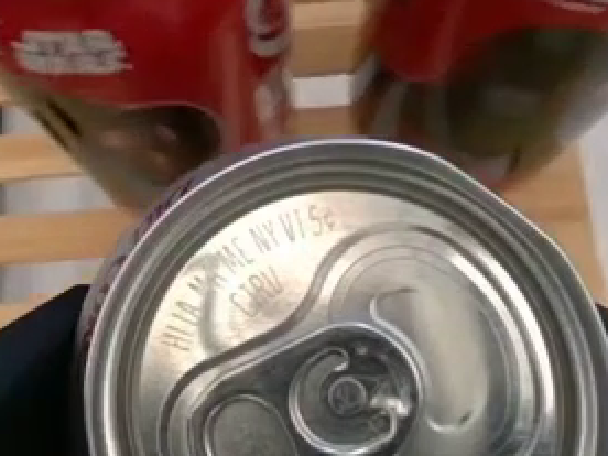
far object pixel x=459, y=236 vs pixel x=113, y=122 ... pixel x=113, y=122
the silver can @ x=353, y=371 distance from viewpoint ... 83 mm
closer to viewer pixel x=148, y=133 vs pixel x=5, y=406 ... pixel x=5, y=406
